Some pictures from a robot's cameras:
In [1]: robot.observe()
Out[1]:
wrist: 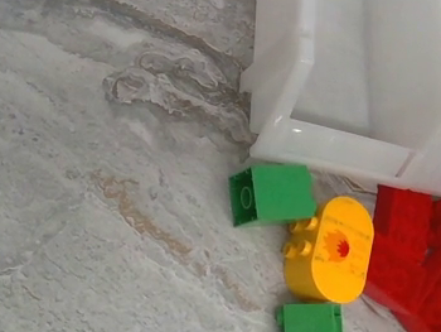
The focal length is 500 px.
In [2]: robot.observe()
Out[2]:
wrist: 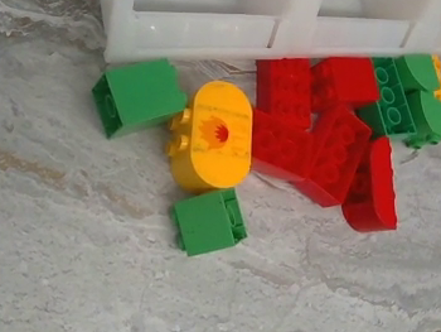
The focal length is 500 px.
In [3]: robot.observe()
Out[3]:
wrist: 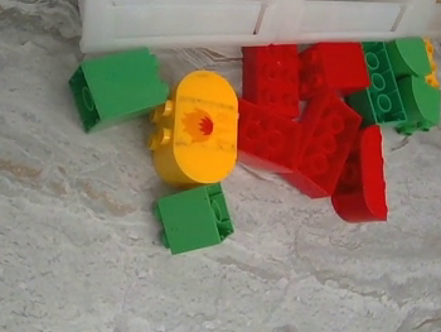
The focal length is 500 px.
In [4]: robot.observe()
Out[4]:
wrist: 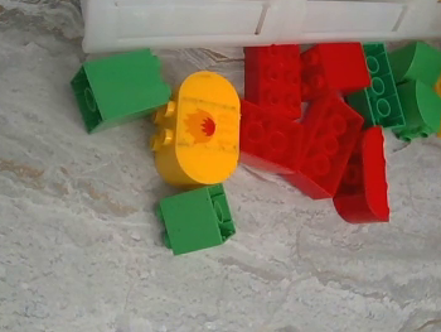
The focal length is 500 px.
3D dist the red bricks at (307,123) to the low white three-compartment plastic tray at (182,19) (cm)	11.0
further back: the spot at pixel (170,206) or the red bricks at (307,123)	red bricks at (307,123)
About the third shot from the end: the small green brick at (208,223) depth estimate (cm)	27.8
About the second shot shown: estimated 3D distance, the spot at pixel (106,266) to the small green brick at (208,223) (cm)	6.0
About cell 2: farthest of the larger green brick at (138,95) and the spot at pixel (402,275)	spot at pixel (402,275)
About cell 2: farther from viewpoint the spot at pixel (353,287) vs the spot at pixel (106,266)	spot at pixel (353,287)
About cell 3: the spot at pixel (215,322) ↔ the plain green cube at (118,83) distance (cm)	14.6
